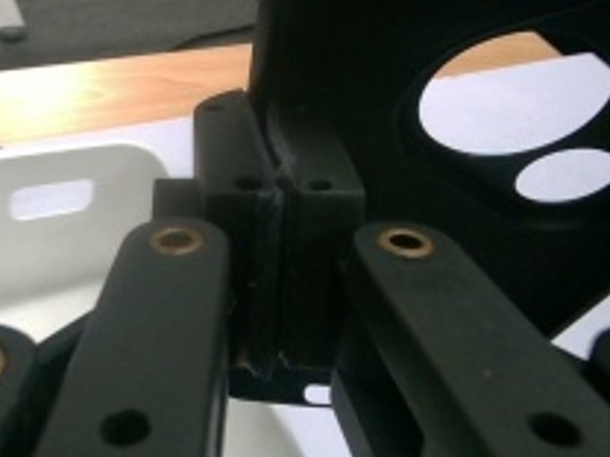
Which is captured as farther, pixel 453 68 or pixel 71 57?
pixel 71 57

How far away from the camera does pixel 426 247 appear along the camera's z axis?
0.266ft

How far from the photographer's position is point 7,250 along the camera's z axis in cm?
29.8

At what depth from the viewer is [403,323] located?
68mm

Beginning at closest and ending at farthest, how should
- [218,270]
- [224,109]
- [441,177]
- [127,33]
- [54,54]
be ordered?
[218,270] < [224,109] < [441,177] < [54,54] < [127,33]

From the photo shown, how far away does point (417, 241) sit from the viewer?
83mm

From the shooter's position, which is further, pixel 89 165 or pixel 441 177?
pixel 89 165

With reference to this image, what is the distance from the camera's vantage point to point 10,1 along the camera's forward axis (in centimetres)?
148.0

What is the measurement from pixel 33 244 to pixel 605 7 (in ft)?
0.882

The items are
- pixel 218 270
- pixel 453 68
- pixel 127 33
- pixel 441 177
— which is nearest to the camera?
pixel 218 270

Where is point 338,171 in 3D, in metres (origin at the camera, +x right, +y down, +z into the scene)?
(0.004, -0.008, 0.092)

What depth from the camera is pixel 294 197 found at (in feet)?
0.283

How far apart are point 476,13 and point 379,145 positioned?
0.104 ft

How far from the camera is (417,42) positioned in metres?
0.115

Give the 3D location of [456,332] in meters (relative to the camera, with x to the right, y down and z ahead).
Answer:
(0.015, 0.010, 0.066)

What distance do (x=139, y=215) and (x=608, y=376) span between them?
279 mm

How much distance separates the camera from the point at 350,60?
11.4cm

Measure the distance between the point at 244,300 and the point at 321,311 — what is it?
11 mm

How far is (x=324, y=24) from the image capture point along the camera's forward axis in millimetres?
108

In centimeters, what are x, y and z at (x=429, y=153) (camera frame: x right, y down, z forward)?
(2.6, -1.6, 14.2)

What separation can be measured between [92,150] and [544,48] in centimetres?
58.9

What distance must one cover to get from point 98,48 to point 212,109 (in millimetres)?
1549

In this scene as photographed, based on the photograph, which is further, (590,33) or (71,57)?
(71,57)
